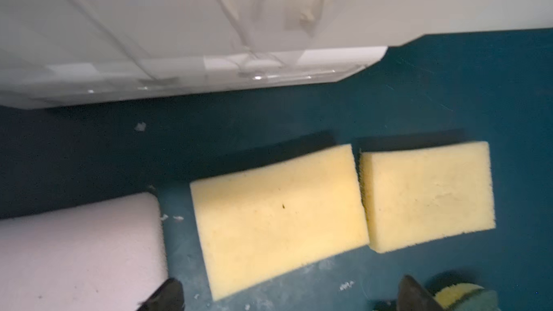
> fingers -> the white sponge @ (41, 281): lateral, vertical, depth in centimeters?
13 cm left, 4 cm down, 3 cm forward
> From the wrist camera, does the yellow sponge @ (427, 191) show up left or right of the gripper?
Right
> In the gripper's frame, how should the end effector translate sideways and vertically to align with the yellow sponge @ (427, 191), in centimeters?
11 cm right, 5 cm down
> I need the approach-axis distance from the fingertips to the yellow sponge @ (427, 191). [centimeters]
11 cm
